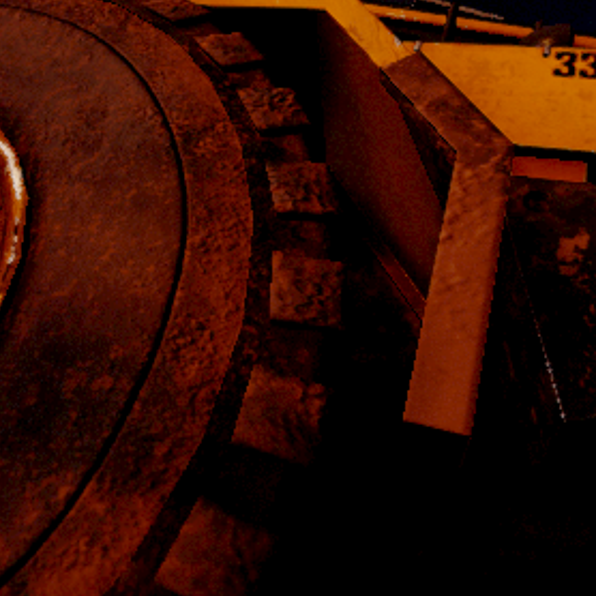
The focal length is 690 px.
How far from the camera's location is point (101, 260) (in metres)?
0.98

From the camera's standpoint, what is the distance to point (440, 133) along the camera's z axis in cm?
132

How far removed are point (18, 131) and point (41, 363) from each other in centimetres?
51

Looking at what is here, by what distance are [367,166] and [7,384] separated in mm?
1245

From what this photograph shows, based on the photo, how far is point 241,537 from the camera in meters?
0.81

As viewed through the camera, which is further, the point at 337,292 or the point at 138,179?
the point at 138,179

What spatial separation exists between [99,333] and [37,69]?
629 mm

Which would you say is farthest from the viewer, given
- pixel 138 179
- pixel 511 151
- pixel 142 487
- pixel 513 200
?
pixel 513 200

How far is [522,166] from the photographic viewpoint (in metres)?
2.11

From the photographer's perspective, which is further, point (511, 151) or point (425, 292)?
point (425, 292)

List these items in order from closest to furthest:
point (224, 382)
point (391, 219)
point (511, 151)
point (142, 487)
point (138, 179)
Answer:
point (142, 487) < point (224, 382) < point (138, 179) < point (511, 151) < point (391, 219)

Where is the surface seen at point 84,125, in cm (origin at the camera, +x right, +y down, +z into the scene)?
(-38, -30, 114)

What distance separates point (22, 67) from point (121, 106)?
0.27 meters

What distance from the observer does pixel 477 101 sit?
7.12 ft

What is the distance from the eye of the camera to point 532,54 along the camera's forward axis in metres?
2.25

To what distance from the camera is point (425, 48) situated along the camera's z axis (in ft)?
7.60

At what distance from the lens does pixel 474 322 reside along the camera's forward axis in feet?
3.64

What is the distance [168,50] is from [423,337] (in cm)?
70

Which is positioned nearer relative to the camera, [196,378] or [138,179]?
[196,378]

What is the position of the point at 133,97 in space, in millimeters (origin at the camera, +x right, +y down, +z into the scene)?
(-293, -355, 1167)

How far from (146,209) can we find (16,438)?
15.5 inches

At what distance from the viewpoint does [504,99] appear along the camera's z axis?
7.09ft

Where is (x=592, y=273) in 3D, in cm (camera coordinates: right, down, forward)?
(59, -6, 156)
